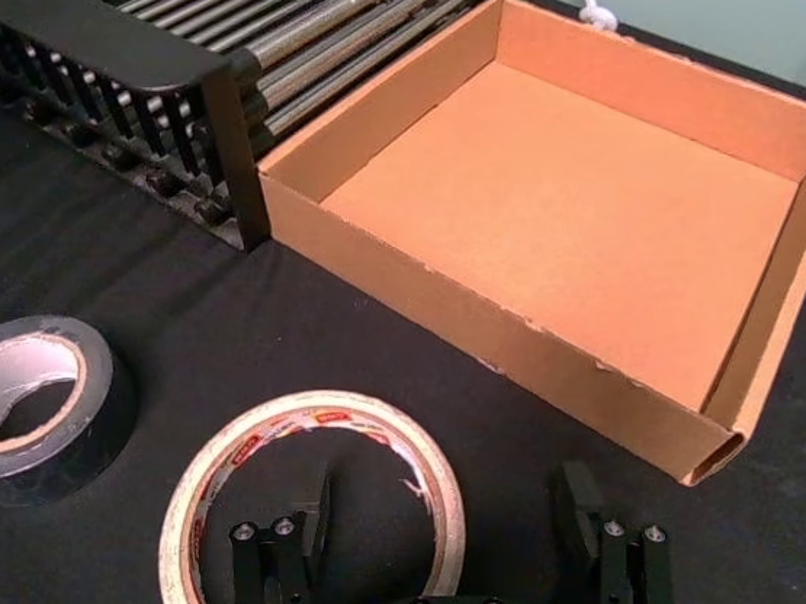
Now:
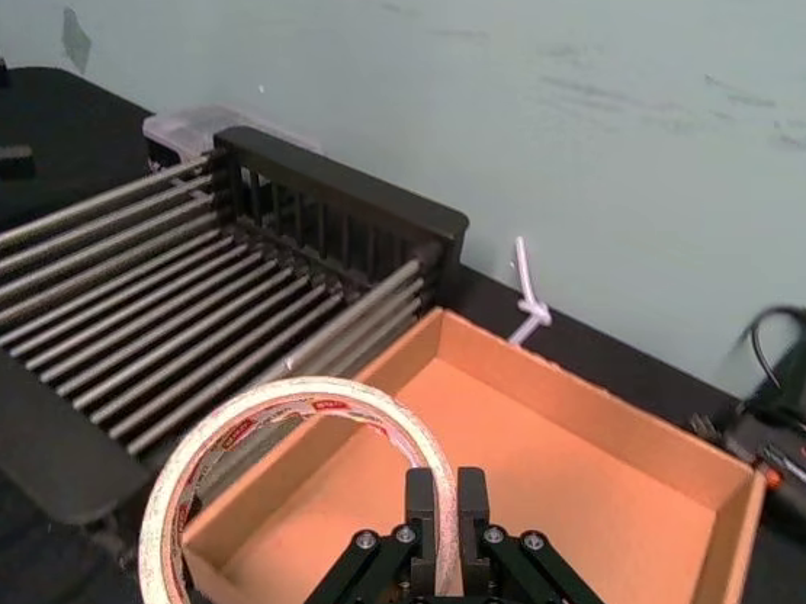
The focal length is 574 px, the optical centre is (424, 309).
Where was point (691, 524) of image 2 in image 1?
[772, 193]
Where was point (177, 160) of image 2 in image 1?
out of view
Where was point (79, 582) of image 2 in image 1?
[161, 237]
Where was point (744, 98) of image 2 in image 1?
out of view
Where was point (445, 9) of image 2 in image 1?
out of view
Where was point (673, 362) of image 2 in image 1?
[750, 66]
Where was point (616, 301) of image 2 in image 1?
out of view
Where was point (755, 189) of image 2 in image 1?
out of view
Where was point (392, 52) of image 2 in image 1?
out of view
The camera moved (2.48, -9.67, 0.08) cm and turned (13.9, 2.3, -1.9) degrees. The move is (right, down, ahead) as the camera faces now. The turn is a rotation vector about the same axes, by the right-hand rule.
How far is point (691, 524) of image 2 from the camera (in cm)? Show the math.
In image 1: (772, 193)
Lens distortion: small
Corrected for the turn = (772, 193) rotated by (-13.9, -2.3, 1.9) degrees = (737, 346)
Parallax in y = 346 - 524 = -178 px
Pixels from centre = 346 - 309 = 37 px
Depth = (focal length * move down - pixels from centre * move ahead) / parallax = (574 * (-9.67) - 37 * 0.08) / (-178) = (-5550.58 - 2.96) / (-178) = -5553.54 / (-178) = 31.2 cm
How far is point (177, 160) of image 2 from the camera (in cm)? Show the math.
In image 1: out of view, so can't triangulate
Depth ~ 51.2 cm
